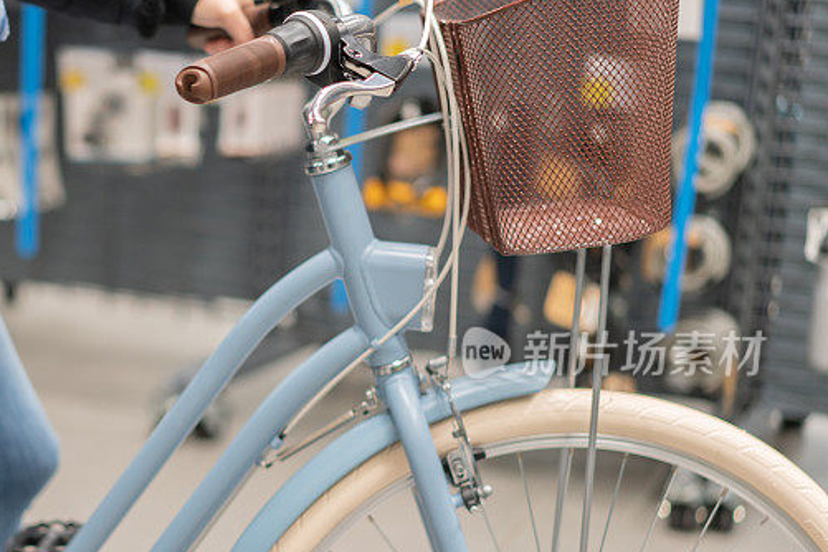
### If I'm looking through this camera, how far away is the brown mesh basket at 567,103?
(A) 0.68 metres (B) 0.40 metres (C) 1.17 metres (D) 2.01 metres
(D)

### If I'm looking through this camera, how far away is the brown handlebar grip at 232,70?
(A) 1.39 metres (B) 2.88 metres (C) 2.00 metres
(C)

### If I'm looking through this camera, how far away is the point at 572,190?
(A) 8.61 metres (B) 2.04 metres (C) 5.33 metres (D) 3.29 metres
(B)

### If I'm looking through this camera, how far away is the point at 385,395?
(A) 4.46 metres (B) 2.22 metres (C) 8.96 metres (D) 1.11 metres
(B)

